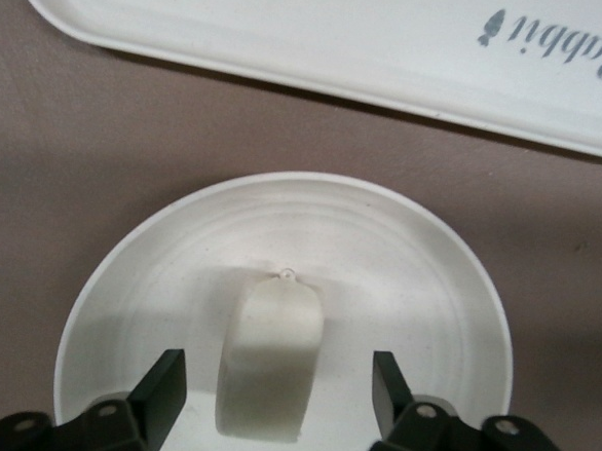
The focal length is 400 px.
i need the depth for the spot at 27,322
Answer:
about 0.176 metres
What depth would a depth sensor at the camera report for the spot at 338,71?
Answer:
about 0.167 metres
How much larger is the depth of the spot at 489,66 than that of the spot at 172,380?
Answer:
about 0.034 metres
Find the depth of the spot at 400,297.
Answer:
about 0.184 metres
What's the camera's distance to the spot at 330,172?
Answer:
about 0.177 metres
